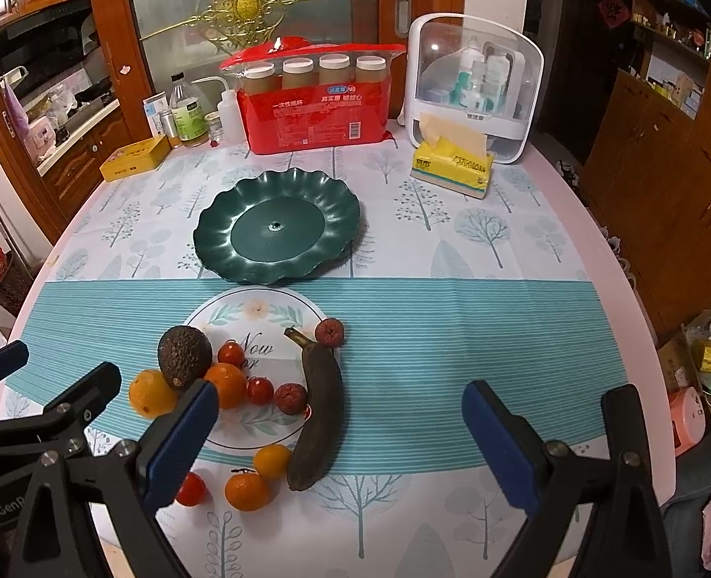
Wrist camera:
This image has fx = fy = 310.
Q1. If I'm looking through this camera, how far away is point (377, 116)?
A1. around 542 millimetres

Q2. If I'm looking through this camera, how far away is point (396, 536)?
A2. around 211 millimetres

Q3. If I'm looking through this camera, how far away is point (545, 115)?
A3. around 2230 millimetres

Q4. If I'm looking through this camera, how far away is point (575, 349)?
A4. around 320 millimetres

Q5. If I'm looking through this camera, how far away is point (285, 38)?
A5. around 407 millimetres

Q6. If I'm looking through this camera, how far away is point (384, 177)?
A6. around 516 millimetres

